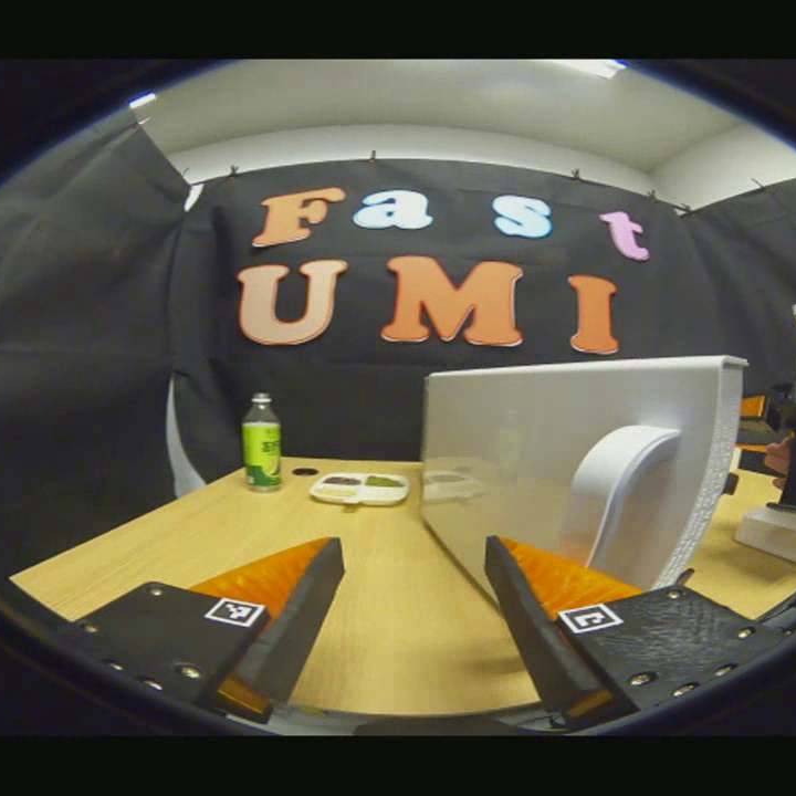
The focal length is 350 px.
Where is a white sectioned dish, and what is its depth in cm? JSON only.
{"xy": [358, 489], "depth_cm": 58.8}
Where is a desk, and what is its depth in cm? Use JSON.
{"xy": [389, 619], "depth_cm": 24.5}
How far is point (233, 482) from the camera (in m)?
0.61
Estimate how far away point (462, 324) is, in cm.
86.9
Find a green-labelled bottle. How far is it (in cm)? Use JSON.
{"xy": [261, 444], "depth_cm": 55.7}
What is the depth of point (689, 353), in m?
0.86
